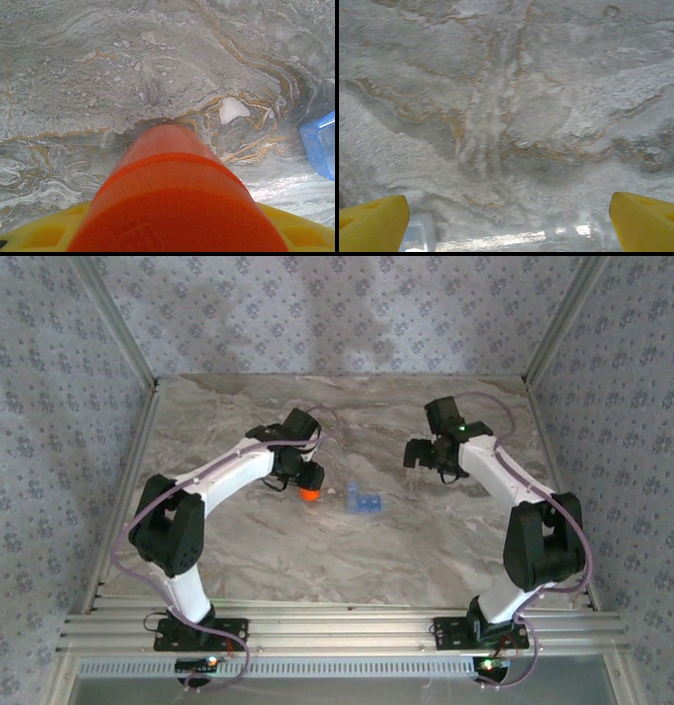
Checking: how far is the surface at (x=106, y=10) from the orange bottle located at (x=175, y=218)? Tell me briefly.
The distance is about 14.7 centimeters.

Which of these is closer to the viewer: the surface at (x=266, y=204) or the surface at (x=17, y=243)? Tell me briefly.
The surface at (x=17, y=243) is closer to the camera.

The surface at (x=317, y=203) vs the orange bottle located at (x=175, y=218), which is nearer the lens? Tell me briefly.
I'd say the orange bottle located at (x=175, y=218).

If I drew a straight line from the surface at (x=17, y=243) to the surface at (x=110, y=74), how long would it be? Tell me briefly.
Close to 11.8 centimeters.

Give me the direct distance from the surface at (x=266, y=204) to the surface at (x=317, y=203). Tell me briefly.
Somewhere around 4.2 centimeters.

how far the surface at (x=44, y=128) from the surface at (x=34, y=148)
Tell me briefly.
Close to 1.5 centimeters.

